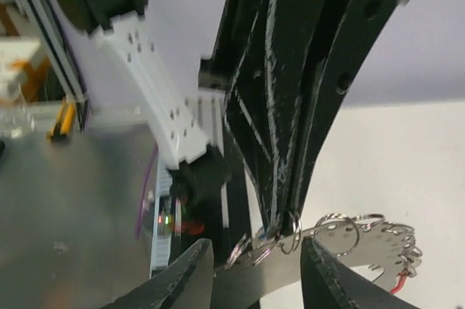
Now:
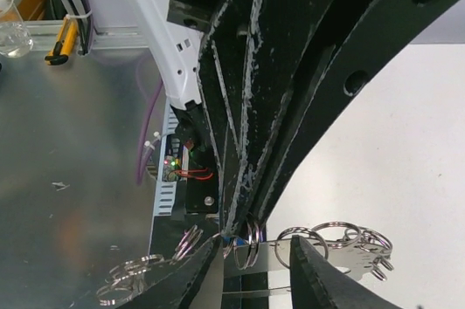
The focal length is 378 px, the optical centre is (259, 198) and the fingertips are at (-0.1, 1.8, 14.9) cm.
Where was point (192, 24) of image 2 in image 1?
[217, 87]
